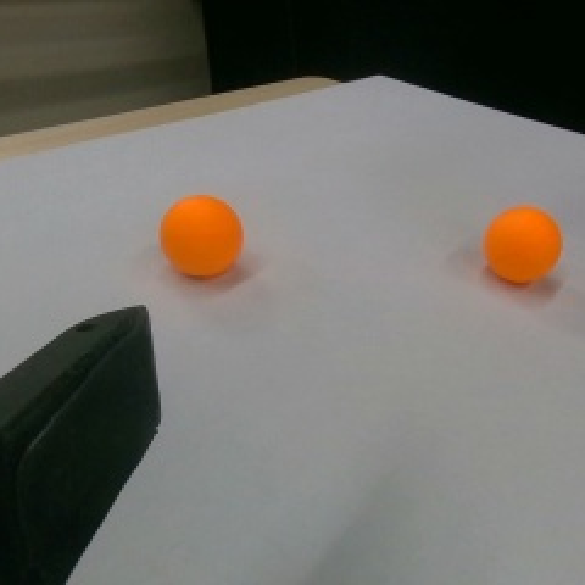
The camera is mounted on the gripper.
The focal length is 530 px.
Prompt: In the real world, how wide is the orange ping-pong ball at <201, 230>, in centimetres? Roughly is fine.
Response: Roughly 4 centimetres

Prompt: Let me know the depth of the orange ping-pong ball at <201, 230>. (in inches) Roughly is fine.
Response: Roughly 10 inches

